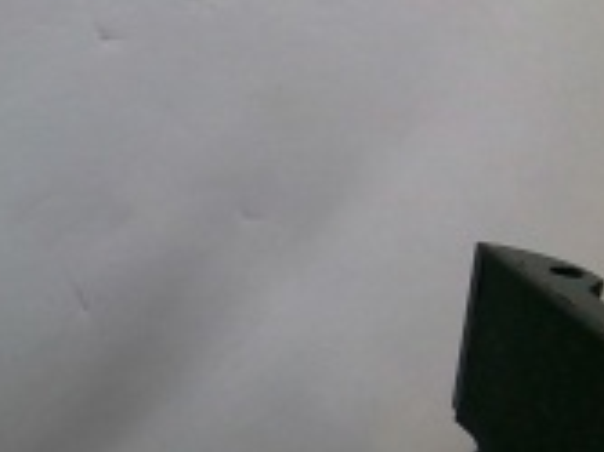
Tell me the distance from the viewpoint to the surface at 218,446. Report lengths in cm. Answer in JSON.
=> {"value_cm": 16.1}
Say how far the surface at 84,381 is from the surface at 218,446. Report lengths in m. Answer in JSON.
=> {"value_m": 0.031}
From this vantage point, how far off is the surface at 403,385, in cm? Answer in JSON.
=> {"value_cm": 17.2}
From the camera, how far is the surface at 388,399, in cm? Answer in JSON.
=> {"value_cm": 17.2}
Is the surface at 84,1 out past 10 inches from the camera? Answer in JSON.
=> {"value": false}
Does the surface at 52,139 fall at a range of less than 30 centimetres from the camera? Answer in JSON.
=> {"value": true}
